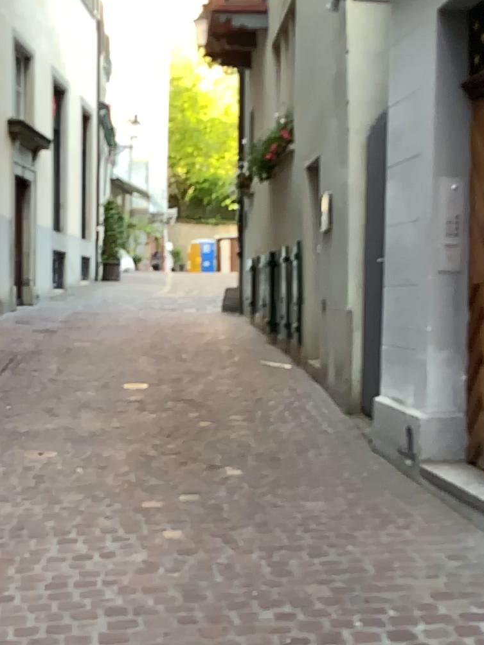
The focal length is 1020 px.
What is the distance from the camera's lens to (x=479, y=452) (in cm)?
491

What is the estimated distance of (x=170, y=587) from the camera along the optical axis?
3744mm

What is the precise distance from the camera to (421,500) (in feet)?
16.3

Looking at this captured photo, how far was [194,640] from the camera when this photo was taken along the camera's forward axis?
128 inches

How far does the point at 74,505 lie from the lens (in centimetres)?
484

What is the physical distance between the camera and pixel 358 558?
13.3 feet
